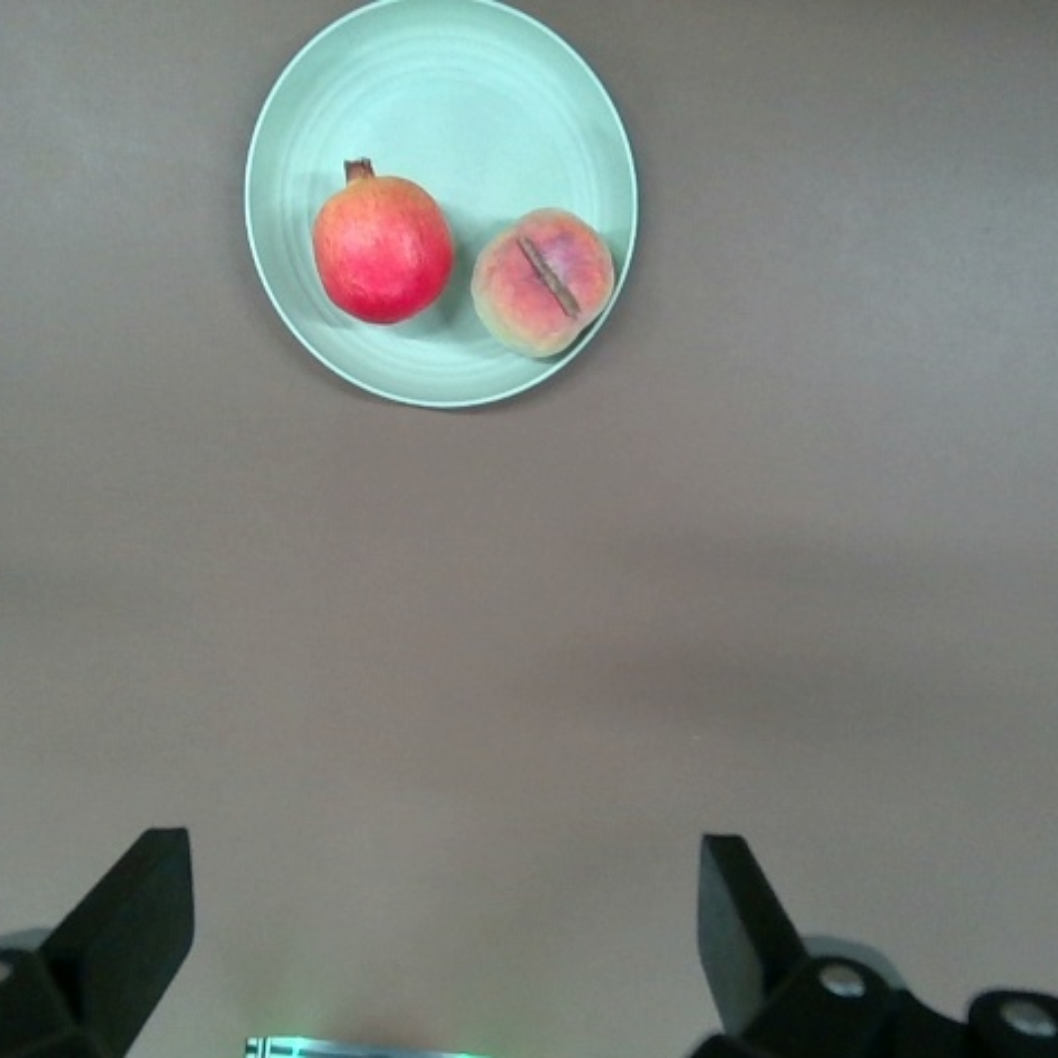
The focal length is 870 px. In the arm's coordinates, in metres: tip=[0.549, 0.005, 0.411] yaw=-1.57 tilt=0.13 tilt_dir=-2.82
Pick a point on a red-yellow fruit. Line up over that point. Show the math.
Red-yellow fruit: at (382, 244)
Going straight down, the gripper lands at: (461, 485)
Offset right in the image: about -0.037 m
Offset up in the image: about 0.142 m
Image right, in the arm's axes = (cos(yaw), sin(yaw)) = (cos(-1.57), sin(-1.57)) = (0.001, -1.000)
Image up, in the arm's axes = (-sin(yaw), cos(yaw)) = (1.000, 0.001)
Move = offset right * image right + offset up * image up = -0.037 * (0.001, -1.000) + 0.142 * (1.000, 0.001) = (0.142, 0.037) m
New position = tip + move = (0.549, 0.005) + (0.142, 0.037) = (0.691, 0.042) m
Length of the move = sqrt(0.142^2 + 0.037^2) = 0.147 m
Lined up to begin with (within 0.02 m)? 0.147 >= 0.02, so no
